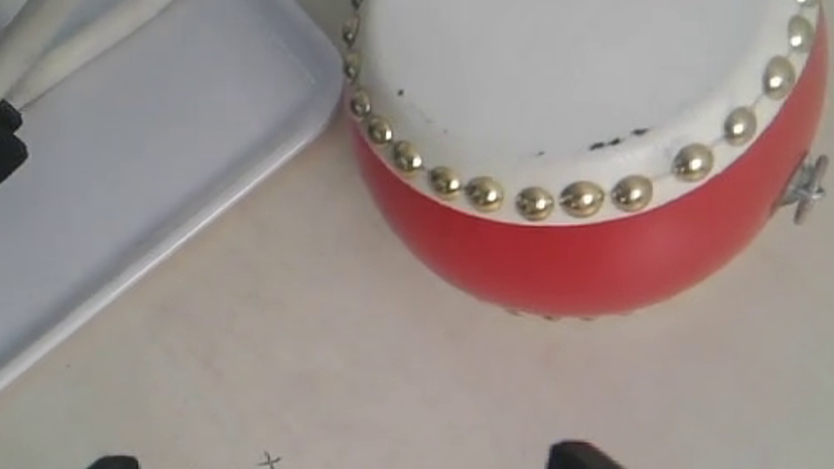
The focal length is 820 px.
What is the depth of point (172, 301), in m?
0.34
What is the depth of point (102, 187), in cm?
37.6
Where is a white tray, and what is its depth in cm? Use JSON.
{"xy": [119, 233], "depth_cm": 36.4}
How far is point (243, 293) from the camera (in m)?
0.34
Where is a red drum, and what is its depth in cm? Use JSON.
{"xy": [600, 258], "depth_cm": 21.7}
